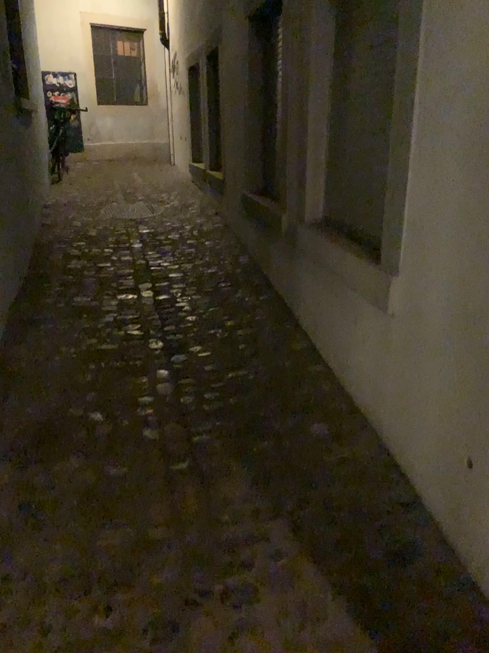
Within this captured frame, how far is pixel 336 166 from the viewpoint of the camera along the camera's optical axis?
101 inches

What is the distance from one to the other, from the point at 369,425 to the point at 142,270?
2.31 metres

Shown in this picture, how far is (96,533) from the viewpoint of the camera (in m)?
1.67

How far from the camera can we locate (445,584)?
148cm

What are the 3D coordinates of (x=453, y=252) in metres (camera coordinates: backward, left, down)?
(-1.46, -0.57, -0.18)

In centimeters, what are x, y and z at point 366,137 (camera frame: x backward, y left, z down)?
(-219, -50, -74)

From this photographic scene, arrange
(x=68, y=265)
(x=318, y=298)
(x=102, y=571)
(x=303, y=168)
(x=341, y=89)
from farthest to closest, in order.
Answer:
(x=68, y=265) > (x=303, y=168) > (x=318, y=298) > (x=341, y=89) > (x=102, y=571)

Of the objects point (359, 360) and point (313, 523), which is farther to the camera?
point (359, 360)

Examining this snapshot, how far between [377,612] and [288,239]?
218 centimetres

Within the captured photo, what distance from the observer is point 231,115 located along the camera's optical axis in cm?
415

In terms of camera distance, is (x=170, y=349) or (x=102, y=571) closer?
(x=102, y=571)

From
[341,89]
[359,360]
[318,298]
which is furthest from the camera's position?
[318,298]

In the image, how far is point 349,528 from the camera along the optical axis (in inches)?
65.7

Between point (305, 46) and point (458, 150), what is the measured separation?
5.22ft

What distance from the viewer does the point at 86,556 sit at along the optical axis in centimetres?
158

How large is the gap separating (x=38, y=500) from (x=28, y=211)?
259 cm

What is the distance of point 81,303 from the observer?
3.31 metres

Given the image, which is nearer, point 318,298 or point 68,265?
point 318,298

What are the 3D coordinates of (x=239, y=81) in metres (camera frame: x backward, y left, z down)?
(-4.00, 0.03, -1.76)

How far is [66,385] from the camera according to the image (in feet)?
8.01

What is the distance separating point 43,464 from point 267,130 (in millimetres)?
2798

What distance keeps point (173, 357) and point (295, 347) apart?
24.7 inches

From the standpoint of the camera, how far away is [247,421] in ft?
7.25
